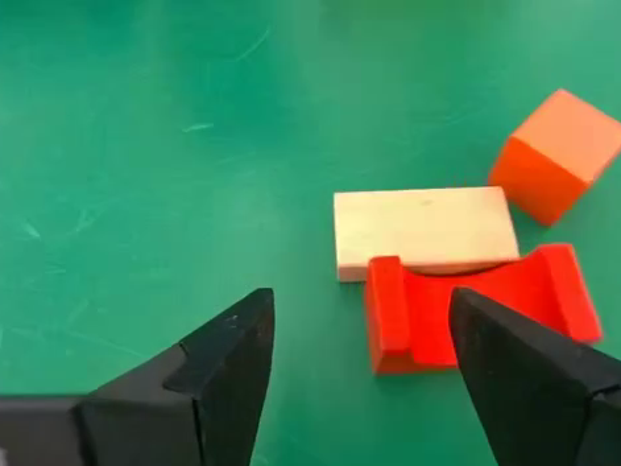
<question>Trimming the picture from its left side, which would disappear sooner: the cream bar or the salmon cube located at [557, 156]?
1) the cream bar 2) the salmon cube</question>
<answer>1) the cream bar</answer>
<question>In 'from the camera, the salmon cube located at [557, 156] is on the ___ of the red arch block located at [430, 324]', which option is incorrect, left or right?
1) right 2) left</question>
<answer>2) left</answer>
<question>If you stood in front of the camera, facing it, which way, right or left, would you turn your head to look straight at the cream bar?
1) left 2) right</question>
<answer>1) left</answer>
